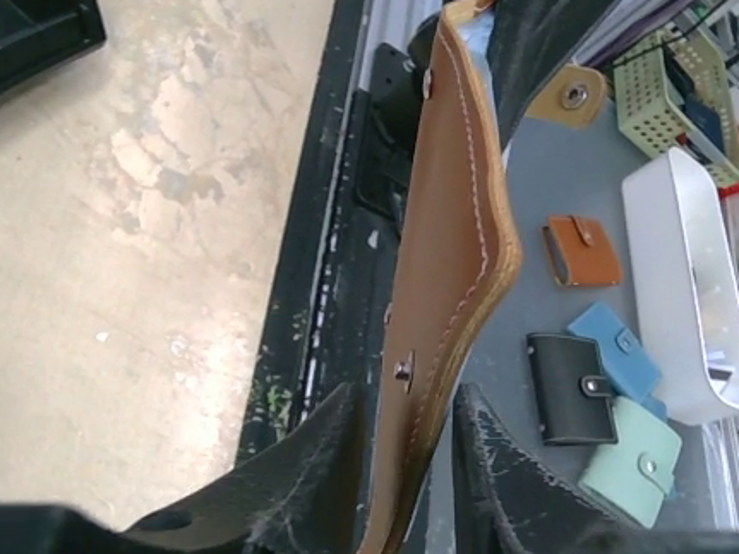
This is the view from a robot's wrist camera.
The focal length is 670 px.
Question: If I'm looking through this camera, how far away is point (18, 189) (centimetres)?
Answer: Point (18, 189) sits about 42.2 centimetres away.

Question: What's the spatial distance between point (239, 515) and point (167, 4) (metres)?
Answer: Looks like 0.545 metres.

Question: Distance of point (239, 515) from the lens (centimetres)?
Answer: Around 7.7 centimetres.

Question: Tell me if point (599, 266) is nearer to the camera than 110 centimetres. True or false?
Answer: true

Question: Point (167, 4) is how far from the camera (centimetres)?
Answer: It's about 54.5 centimetres away.

